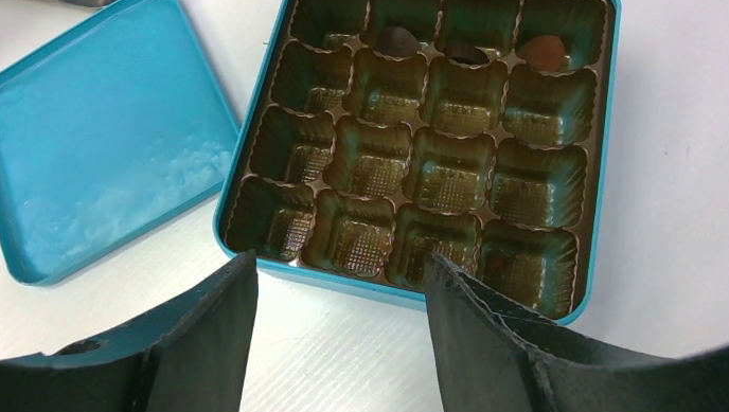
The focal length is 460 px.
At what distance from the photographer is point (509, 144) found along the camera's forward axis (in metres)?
0.248

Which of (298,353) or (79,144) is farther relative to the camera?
(79,144)

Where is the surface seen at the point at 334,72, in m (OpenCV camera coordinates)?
(-0.019, -0.082, 0.283)

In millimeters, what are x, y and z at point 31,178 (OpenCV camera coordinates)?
(-247, -20, 326)

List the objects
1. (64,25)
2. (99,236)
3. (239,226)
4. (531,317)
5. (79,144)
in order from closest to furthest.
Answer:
1. (531,317)
2. (239,226)
3. (99,236)
4. (79,144)
5. (64,25)

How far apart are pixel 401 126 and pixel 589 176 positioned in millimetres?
100

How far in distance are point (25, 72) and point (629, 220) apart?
0.447 m

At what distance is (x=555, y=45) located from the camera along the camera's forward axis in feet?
0.892

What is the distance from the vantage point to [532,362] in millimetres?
66

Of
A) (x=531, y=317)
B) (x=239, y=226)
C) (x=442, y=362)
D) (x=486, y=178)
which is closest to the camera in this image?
(x=531, y=317)

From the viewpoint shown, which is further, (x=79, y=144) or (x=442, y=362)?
(x=79, y=144)

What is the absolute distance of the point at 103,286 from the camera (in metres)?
0.296

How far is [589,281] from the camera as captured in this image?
0.201 m

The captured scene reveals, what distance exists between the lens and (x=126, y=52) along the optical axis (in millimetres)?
345

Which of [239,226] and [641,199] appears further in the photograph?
[641,199]

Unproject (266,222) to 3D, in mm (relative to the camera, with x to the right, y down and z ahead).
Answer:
(-58, 10, 265)

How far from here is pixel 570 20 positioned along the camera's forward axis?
25.9 centimetres

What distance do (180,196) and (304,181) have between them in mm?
91

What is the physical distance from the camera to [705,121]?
0.270 metres

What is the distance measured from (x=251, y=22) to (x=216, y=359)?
0.974 feet

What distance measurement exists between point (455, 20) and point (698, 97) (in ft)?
0.489

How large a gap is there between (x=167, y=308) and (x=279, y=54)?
198 millimetres

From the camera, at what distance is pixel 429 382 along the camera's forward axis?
0.824ft
